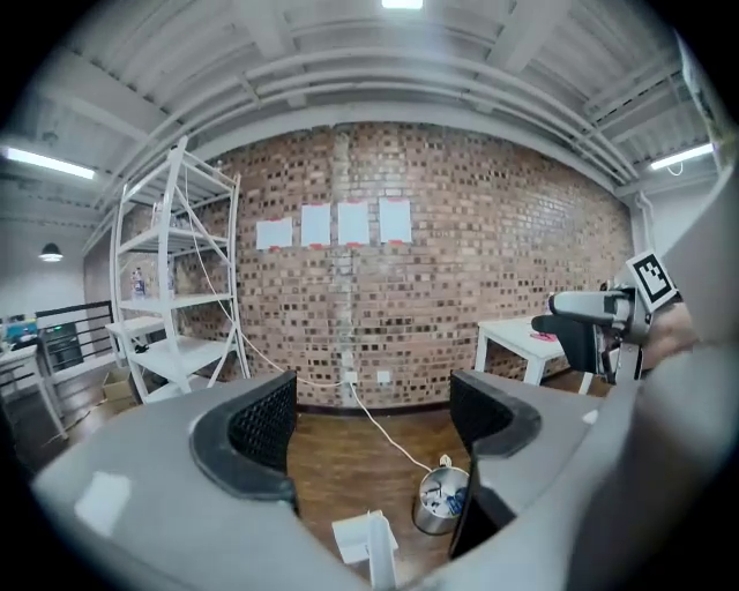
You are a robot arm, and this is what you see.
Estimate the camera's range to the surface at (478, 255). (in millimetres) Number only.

1164

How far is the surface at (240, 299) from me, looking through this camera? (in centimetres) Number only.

118.1

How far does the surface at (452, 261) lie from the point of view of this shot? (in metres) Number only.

1.167

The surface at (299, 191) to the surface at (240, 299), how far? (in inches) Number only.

37.3

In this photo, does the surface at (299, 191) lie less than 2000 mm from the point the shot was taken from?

yes

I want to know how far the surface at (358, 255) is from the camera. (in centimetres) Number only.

116.1

